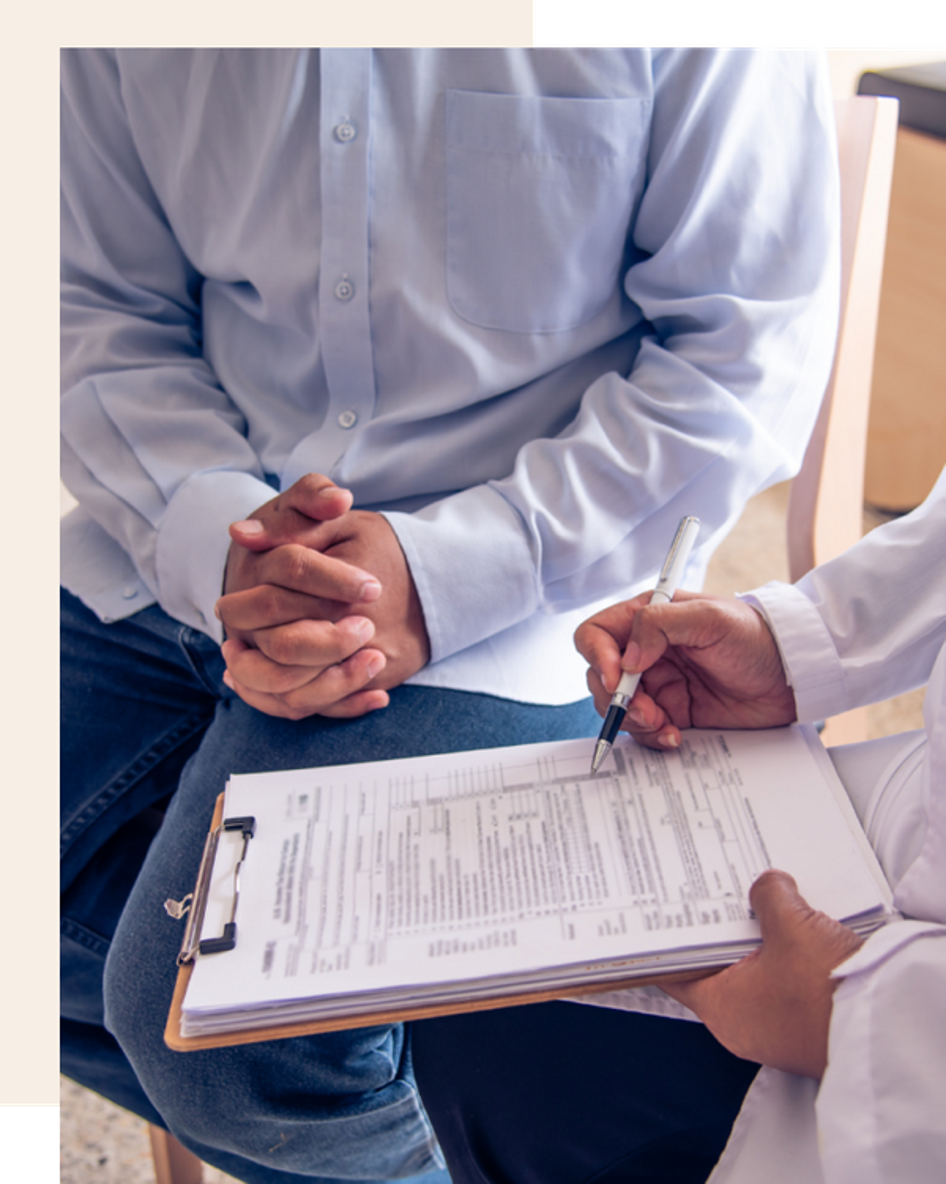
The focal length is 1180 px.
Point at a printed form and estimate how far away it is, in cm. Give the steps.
Pixel: (524, 861)
Endpoints: (212, 908), (850, 819)
Apparent size = sqrt((850 - 212)^2 + (908 - 819)^2) = 644 px
Real size ≈ 29.0 cm
Depth = focal length * real size / apparent size = 1180 * 29.0 / 644 = 53.1 cm
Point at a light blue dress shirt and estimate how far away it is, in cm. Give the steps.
Pixel: (440, 319)
Endpoints: (68, 344), (831, 294)
Apparent size = sqrt((831 - 68)^2 + (344 - 294)^2) = 765 px
Real size ≈ 44.7 cm
Depth = focal length * real size / apparent size = 1180 * 44.7 / 765 = 68.9 cm
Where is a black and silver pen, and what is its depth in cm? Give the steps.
Pixel: (658, 596)
Endpoints: (595, 770), (692, 517)
Apparent size = sqrt((692 - 595)^2 + (770 - 517)^2) = 271 px
Real size ≈ 13.9 cm
Depth = focal length * real size / apparent size = 1180 * 13.9 / 271 = 60.5 cm
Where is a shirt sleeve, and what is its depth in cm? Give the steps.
Pixel: (683, 371)
Endpoints: (442, 655), (825, 78)
Apparent size = sqrt((825 - 442)^2 + (655 - 78)^2) = 693 px
Real size ≈ 39.3 cm
Depth = focal length * real size / apparent size = 1180 * 39.3 / 693 = 66.9 cm
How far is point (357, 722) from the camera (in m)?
0.66
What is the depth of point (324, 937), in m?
0.51
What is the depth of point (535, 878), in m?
0.52
